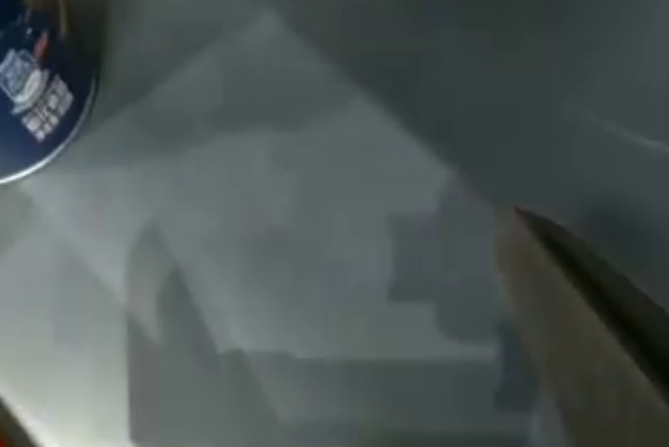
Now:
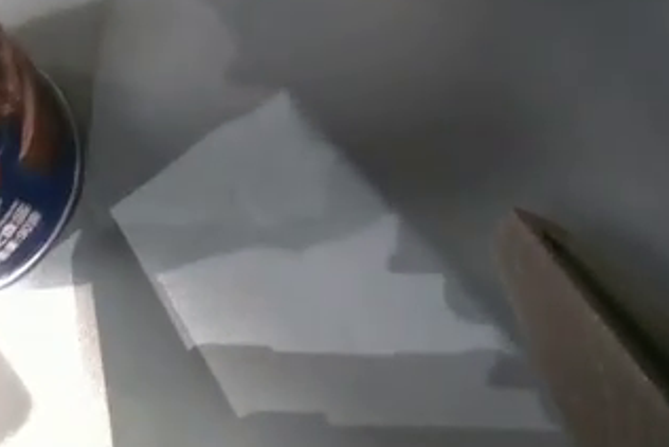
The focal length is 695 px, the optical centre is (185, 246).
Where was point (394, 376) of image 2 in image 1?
[358, 207]
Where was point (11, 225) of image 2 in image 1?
[55, 97]
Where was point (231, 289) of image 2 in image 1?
[225, 154]
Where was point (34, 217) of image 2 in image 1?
[69, 97]
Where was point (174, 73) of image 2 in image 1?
out of view
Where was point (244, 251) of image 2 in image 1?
[233, 125]
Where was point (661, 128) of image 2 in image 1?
[546, 9]
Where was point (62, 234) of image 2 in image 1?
[86, 124]
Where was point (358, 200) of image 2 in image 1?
[320, 80]
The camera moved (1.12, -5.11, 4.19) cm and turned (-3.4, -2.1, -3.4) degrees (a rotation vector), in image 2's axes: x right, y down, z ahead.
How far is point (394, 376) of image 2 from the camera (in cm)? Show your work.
In image 1: (358, 207)
Lens distortion: small
Without the rotation = (358, 207) rotated by (3.4, 2.1, 3.4) degrees = (389, 176)
Shift in y = 176 − 376 = -200 px
Pixels from centre = 176 − 246 = -70 px
Depth = (focal length × move down − pixels from centre × move ahead) ÷ shift = (695 × (-5.11) − (-70) × 4.19) ÷ (-200) = (-3551.45 − (-293.3)) ÷ (-200) = -3258.15 ÷ (-200) = 16.3 cm
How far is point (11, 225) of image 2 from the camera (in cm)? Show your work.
In image 1: (55, 97)
Lens distortion: small
Without the rotation = (55, 97) rotated by (3.4, 2.1, 3.4) degrees = (90, 47)
Shift in y = 47 − 225 = -178 px
Pixels from centre = 47 − 246 = -199 px
Depth = (focal length × move down − pixels from centre × move ahead) ÷ shift = (695 × (-5.11) − (-199) × 4.19) ÷ (-178) = (-3551.45 − (-833.81)) ÷ (-178) = -2717.64 ÷ (-178) = 15.3 cm
